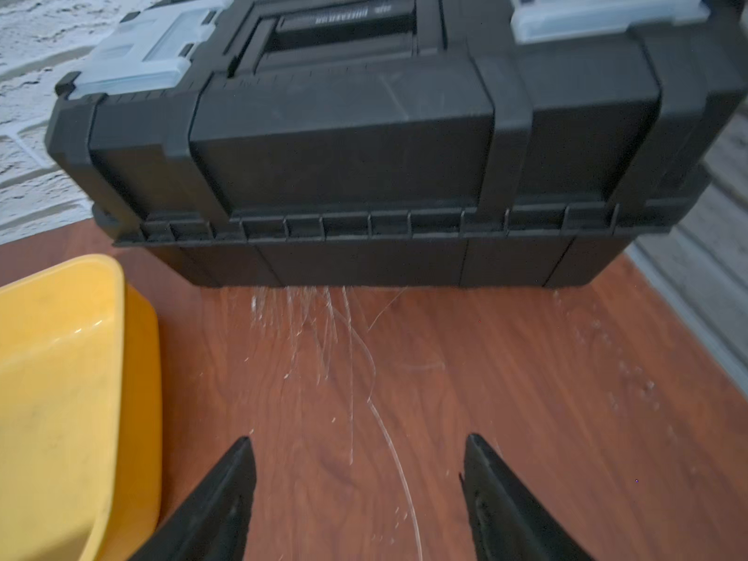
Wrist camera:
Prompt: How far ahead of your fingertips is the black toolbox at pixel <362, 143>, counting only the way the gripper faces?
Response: Estimated 0.120 metres.

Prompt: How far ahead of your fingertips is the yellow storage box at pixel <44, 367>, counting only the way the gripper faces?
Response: Estimated 0.175 metres.

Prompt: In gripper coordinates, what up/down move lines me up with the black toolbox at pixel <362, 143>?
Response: The up/down move of the end effector in its own frame that lines it up with the black toolbox at pixel <362, 143> is 0.072 metres up.

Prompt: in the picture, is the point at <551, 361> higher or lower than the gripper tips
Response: The point at <551, 361> is higher in the picture.

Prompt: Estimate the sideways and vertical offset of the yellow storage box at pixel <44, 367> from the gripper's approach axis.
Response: It's 0.318 metres to the left and 0.126 metres down.

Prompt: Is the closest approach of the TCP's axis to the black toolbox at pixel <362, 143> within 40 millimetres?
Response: Nope

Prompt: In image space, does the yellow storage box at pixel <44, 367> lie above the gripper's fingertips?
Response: Yep.

